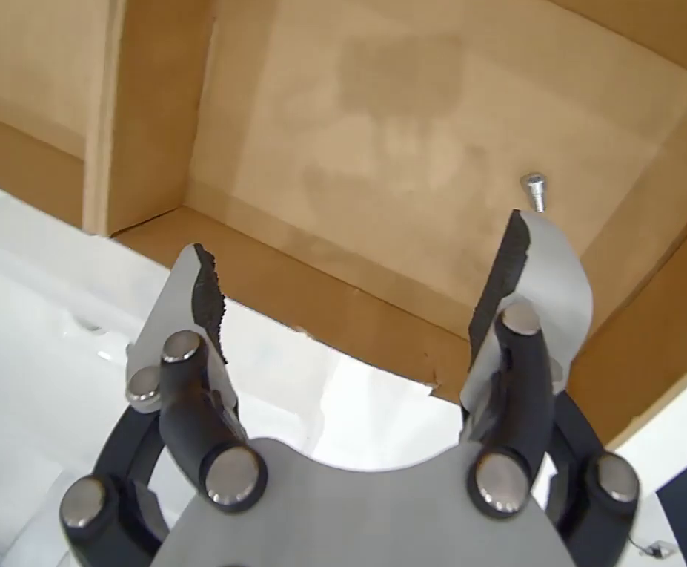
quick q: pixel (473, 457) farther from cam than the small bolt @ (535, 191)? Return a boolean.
False
